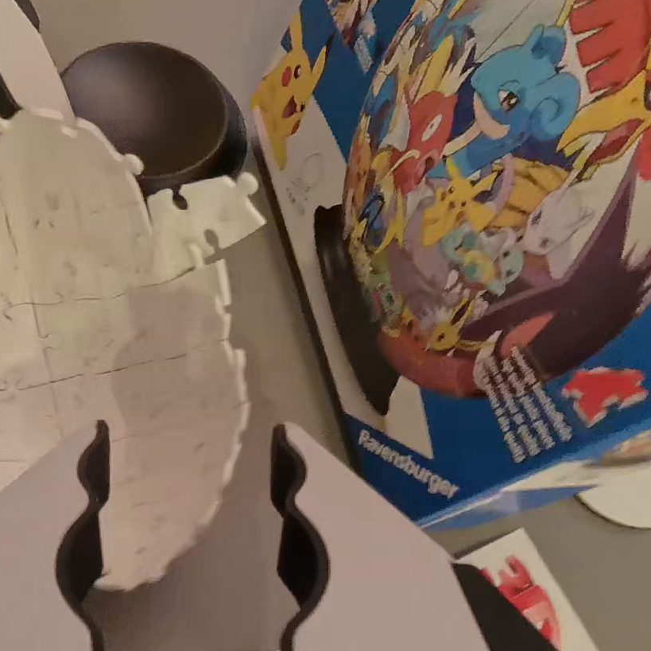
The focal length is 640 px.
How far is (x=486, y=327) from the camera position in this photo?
0.635ft

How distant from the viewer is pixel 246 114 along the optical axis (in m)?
0.32

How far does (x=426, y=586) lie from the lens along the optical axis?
88 mm

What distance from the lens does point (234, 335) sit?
0.848 feet

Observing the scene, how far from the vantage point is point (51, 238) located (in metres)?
0.19

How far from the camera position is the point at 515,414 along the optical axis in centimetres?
18.3

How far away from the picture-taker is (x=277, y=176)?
281 millimetres

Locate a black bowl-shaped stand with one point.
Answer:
(147, 110)

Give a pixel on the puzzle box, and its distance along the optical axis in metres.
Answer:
(585, 143), 0.178 metres

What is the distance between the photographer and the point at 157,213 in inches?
7.51
